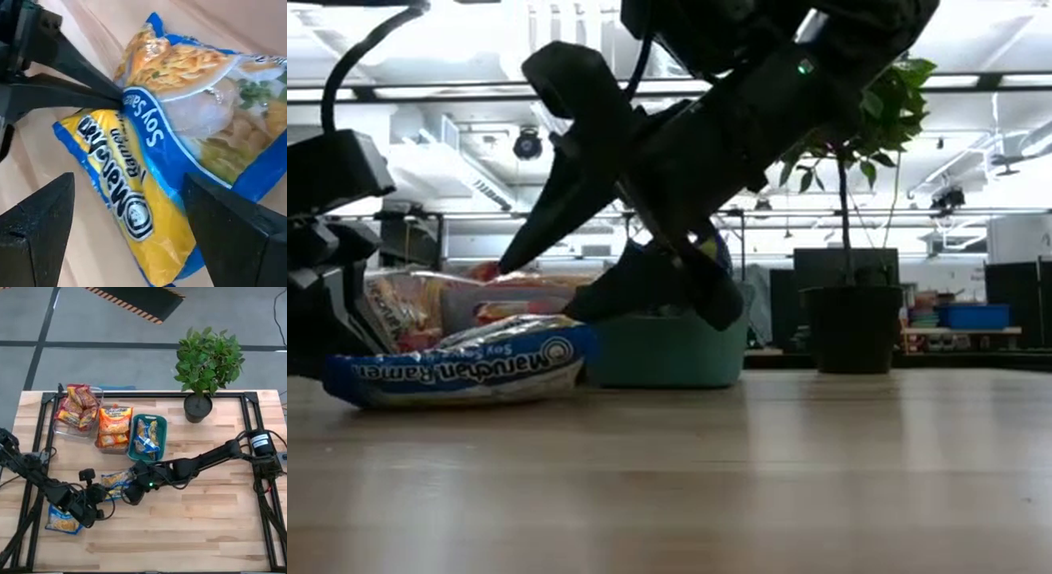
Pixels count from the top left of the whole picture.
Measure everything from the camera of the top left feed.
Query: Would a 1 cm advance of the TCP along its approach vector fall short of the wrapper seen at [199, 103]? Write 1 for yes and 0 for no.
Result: 1
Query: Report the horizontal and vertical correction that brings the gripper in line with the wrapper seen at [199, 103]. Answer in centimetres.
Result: right 3.1; up 3.0
